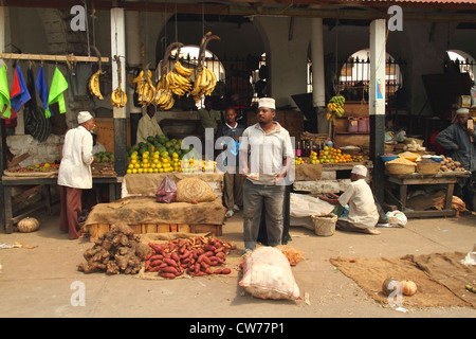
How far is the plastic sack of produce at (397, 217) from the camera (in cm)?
736.7
